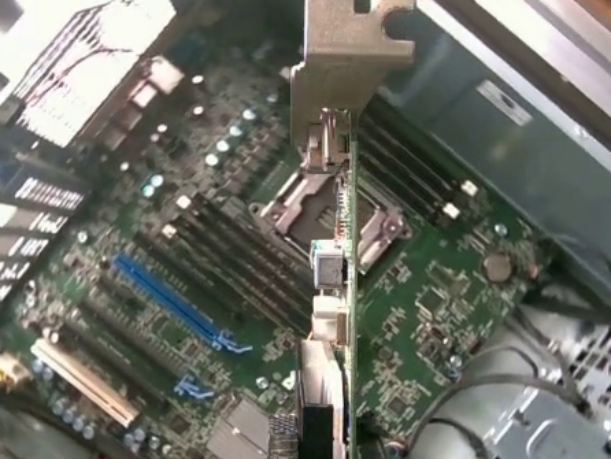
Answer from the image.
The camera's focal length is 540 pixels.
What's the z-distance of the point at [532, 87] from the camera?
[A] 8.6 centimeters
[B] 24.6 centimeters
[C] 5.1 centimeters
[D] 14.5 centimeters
B
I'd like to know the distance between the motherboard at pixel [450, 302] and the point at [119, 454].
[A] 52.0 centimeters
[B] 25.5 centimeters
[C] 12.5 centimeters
B
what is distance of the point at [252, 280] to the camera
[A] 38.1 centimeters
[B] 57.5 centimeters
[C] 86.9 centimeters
A
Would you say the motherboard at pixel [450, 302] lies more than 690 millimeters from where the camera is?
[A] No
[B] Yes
A
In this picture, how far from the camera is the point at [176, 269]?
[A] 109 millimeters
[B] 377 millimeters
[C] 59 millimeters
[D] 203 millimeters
B
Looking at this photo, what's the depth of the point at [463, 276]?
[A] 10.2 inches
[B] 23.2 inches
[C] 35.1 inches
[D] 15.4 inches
D
